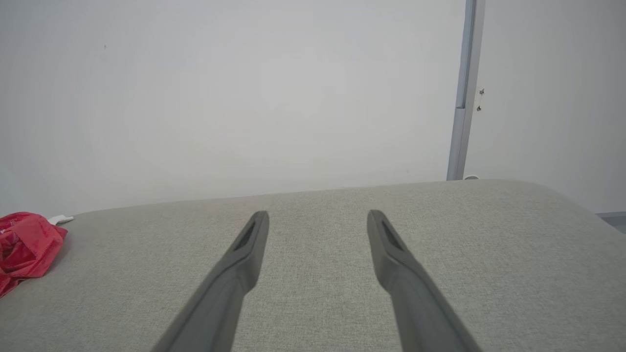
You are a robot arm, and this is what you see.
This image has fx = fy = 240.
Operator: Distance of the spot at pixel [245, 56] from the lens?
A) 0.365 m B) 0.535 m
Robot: B)
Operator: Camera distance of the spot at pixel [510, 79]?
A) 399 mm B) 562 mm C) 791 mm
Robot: B)
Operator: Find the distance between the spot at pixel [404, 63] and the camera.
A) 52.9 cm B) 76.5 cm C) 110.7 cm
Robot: A)
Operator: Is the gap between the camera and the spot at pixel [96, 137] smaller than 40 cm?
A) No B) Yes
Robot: A)
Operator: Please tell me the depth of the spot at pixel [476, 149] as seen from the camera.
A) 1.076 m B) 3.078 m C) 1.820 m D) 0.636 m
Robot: D)
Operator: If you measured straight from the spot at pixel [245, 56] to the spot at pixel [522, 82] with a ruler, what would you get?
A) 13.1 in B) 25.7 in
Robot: B)
